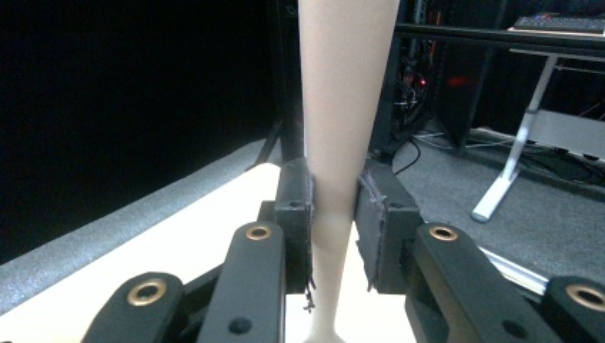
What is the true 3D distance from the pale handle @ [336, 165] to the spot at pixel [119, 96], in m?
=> 1.43
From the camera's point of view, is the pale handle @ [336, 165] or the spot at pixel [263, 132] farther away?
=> spot at pixel [263, 132]
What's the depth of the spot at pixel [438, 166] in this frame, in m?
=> 1.69
